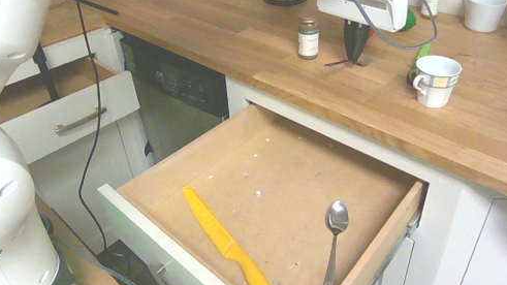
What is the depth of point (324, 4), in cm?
85.9
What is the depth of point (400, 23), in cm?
75.7
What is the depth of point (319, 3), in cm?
86.7
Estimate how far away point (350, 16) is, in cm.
82.2
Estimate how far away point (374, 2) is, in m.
0.776
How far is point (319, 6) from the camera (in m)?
0.871
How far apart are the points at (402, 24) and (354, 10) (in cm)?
10.1
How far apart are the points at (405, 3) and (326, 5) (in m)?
0.171
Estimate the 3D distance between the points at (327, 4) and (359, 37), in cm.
9.9
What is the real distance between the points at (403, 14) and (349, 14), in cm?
11.3
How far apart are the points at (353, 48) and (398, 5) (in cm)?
14.8
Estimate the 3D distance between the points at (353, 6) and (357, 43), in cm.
8.0
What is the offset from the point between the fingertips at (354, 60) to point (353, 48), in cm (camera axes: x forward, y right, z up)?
-2.5, -0.7, 2.4
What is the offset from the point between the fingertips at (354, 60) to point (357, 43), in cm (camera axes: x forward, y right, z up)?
-3.6, 0.0, 3.2
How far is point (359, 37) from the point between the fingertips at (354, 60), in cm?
6.3
